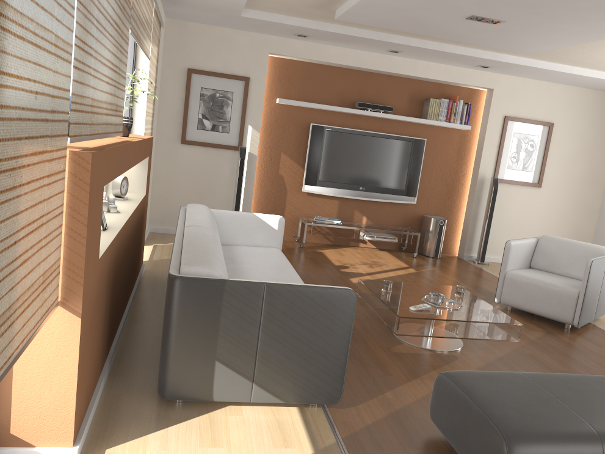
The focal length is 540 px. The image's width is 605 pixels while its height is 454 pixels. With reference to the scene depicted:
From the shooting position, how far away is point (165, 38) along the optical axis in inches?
246

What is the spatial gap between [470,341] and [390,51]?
12.6 ft

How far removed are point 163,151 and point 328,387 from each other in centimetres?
451

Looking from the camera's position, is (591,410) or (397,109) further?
(397,109)

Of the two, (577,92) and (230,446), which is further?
(577,92)

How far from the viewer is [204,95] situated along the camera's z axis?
21.1 feet

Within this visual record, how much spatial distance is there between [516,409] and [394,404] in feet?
2.61

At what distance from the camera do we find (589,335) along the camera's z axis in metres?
4.67

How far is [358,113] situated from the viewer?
6.95 m

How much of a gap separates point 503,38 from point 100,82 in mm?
4062

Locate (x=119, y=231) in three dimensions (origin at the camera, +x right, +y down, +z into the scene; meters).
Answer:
(-0.99, 0.03, 2.92)

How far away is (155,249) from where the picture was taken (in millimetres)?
5737

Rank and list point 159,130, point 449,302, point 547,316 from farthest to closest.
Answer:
point 159,130 > point 547,316 > point 449,302

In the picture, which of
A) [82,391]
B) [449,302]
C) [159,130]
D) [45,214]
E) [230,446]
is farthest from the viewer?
[159,130]

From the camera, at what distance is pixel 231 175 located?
6686 millimetres

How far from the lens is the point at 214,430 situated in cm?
245

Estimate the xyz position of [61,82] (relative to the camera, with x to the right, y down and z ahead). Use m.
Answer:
(-0.77, -0.46, 1.72)

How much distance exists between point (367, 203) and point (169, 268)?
198 inches

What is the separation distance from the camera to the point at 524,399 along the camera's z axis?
237cm

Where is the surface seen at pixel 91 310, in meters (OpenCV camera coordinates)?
(-0.87, 0.34, 2.23)

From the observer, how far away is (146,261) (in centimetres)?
520

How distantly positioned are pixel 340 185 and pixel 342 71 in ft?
4.80

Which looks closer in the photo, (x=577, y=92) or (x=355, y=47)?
(x=355, y=47)
